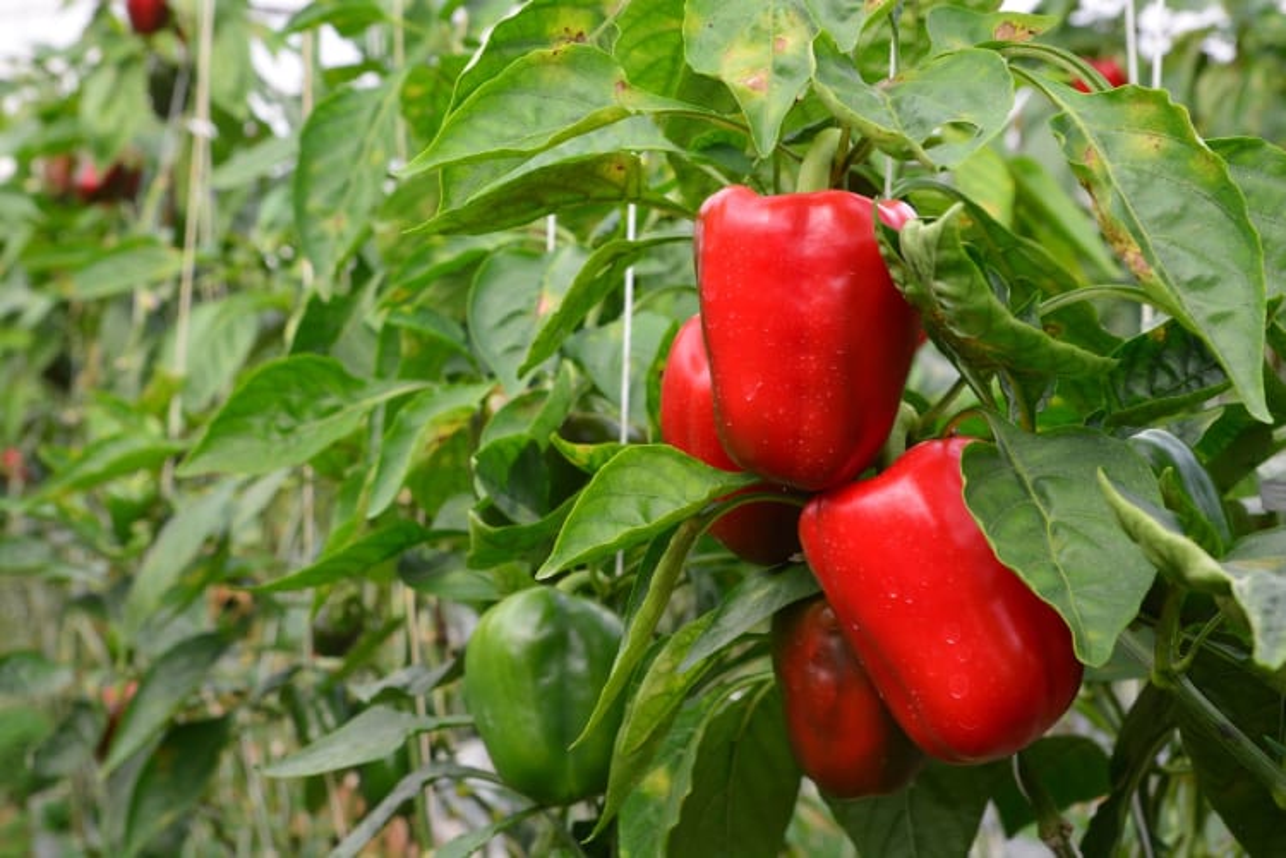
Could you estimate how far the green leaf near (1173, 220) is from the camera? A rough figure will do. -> 0.77 metres.
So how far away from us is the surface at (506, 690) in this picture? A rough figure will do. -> I'd estimate 1.02 metres.
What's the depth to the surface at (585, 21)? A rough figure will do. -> Looks like 0.94 metres.
